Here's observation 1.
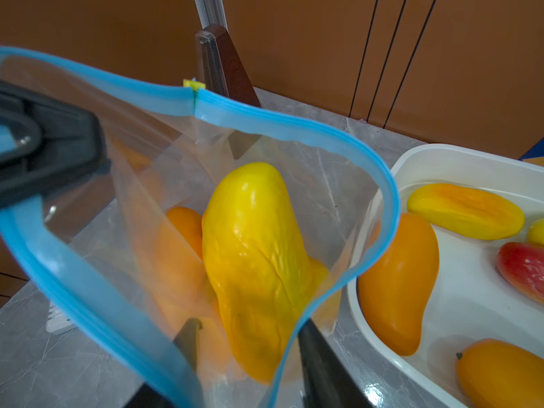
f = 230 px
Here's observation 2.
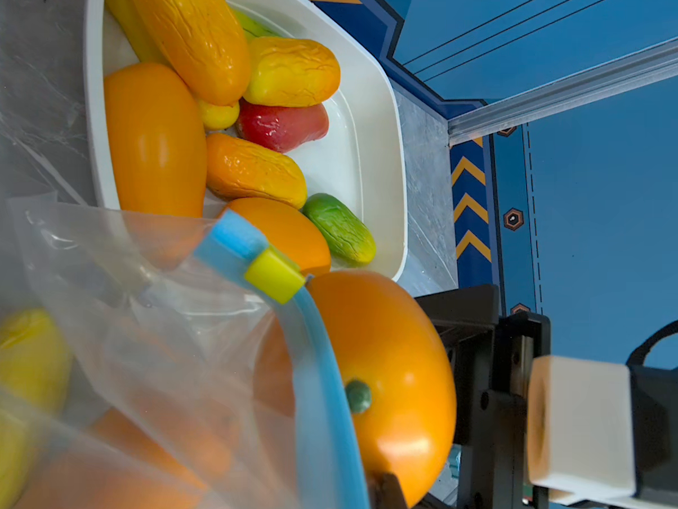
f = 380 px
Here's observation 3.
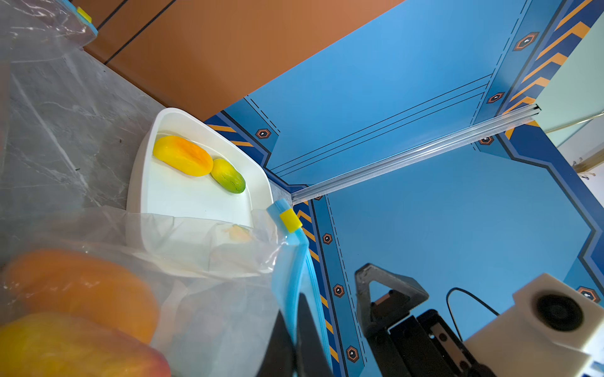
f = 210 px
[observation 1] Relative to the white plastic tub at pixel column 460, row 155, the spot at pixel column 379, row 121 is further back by 0.156 m.
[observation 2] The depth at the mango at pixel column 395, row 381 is 0.095 m.
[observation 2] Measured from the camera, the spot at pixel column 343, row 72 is 0.500 m away.
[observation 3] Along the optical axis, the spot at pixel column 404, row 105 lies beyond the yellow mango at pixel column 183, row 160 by 0.220 m.
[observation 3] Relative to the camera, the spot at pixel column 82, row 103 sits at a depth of 0.321 m.
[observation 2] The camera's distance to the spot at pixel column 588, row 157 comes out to 0.714 m.
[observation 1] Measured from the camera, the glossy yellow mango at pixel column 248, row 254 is 0.112 m away.
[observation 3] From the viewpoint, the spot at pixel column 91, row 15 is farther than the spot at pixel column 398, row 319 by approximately 0.143 m.
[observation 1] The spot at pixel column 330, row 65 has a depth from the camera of 0.462 m.
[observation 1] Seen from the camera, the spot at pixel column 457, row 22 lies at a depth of 0.329 m.
